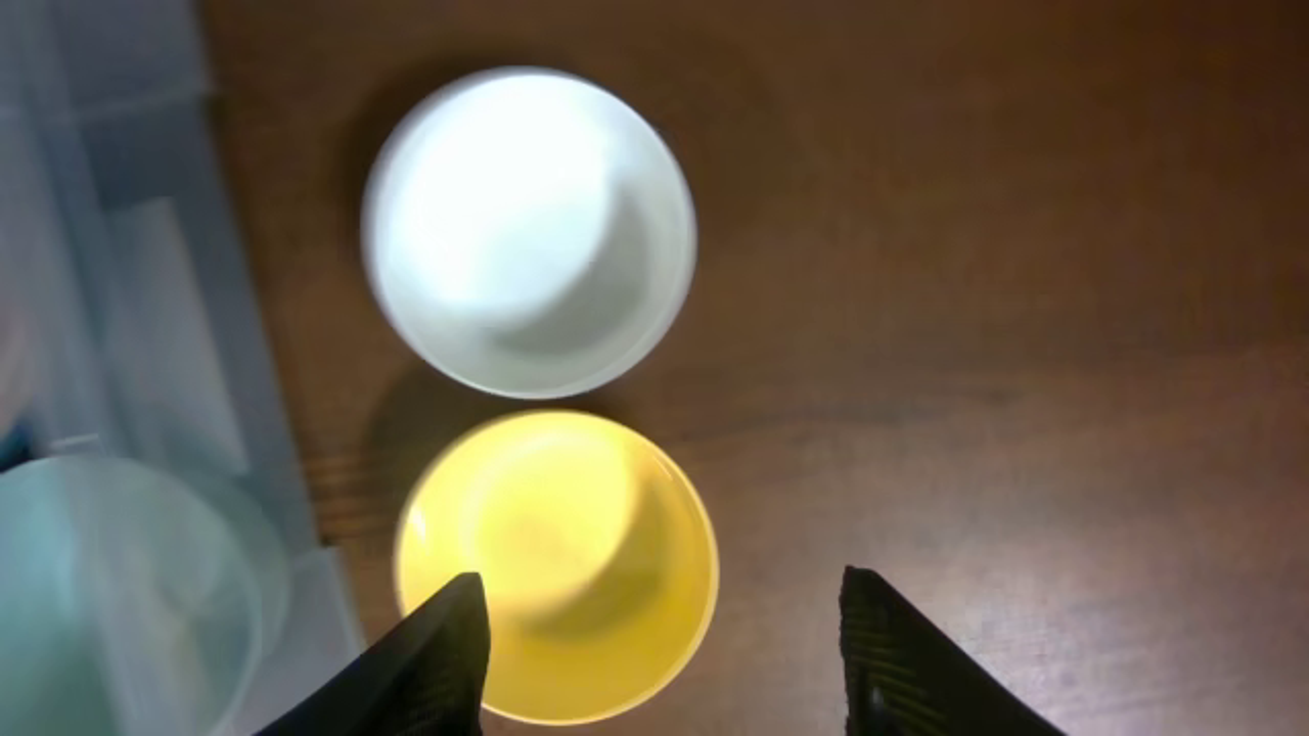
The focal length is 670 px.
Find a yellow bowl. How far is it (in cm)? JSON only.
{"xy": [553, 508], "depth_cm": 29.3}
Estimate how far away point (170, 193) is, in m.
0.29
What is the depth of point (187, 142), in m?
0.29
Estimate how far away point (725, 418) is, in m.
0.30
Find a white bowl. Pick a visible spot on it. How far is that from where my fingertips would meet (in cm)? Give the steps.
Where the fingertips would meet: at (647, 609), depth ≈ 9.5 cm
White bowl: at (528, 213), depth ≈ 28.8 cm
Ahead = object depth - fingertip depth = 28.8 - 9.5 = 19.3 cm
Right of the fingertips ≈ -5.2 cm
Down from the fingertips ≈ -10.1 cm
Distance = sqrt(ahead^2 + right^2 + down^2) = sqrt(19.3^2 + (-5.2)^2 + (-10.1)^2) = 22.4 cm
